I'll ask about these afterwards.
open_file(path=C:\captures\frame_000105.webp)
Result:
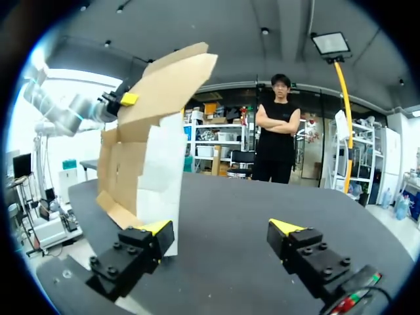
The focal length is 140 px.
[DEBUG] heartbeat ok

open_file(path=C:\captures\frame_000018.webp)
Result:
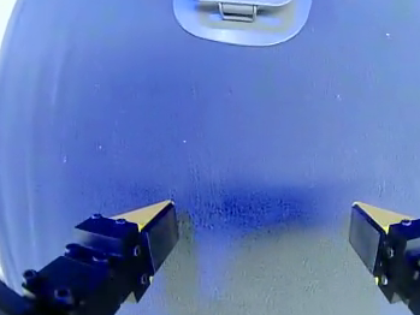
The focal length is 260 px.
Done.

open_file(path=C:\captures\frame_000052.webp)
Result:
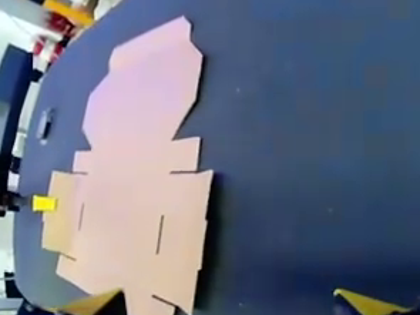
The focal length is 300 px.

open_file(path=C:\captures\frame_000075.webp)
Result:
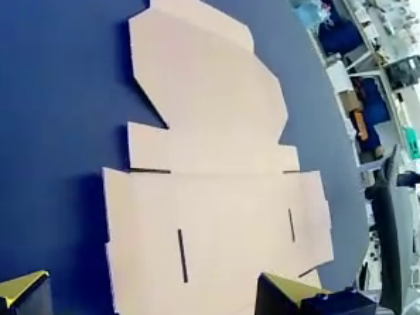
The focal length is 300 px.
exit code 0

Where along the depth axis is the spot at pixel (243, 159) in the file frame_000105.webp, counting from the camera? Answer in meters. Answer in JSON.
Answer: {"answer_m": 1.88}
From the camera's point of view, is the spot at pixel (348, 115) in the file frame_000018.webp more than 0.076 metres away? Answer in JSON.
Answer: {"answer": true}
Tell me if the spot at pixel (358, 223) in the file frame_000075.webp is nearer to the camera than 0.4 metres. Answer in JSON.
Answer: {"answer": false}
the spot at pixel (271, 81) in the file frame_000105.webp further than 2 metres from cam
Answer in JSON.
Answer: {"answer": false}
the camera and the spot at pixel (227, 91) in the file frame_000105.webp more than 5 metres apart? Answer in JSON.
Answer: {"answer": false}
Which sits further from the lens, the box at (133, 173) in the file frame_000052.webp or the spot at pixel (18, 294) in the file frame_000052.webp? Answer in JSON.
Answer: {"answer": "spot at pixel (18, 294) in the file frame_000052.webp"}
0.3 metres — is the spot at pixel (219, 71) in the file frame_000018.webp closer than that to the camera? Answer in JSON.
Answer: {"answer": true}
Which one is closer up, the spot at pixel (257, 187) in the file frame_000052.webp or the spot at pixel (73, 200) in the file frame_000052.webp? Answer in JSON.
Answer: {"answer": "spot at pixel (257, 187) in the file frame_000052.webp"}
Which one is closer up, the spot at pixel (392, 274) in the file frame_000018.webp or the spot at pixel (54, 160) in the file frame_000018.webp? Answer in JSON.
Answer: {"answer": "spot at pixel (392, 274) in the file frame_000018.webp"}
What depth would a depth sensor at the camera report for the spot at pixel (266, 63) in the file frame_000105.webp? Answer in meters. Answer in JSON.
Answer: {"answer_m": 2.20}
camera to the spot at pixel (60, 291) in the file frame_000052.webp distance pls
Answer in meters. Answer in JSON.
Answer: {"answer_m": 0.47}
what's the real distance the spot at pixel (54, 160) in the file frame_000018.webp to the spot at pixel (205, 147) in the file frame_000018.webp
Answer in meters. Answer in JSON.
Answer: {"answer_m": 0.11}
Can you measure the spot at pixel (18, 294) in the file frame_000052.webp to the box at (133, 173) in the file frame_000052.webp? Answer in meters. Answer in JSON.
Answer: {"answer_m": 1.97}
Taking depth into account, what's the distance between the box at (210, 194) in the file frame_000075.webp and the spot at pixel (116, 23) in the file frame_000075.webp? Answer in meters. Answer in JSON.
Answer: {"answer_m": 0.18}
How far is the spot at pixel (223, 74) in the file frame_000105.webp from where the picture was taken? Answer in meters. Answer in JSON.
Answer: {"answer_m": 2.76}
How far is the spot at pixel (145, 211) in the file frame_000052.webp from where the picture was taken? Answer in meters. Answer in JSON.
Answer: {"answer_m": 0.35}
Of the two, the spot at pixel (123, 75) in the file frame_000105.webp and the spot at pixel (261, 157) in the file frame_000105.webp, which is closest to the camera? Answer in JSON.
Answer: {"answer": "spot at pixel (261, 157) in the file frame_000105.webp"}
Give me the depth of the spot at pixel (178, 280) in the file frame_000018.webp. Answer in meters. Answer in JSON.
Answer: {"answer_m": 0.14}
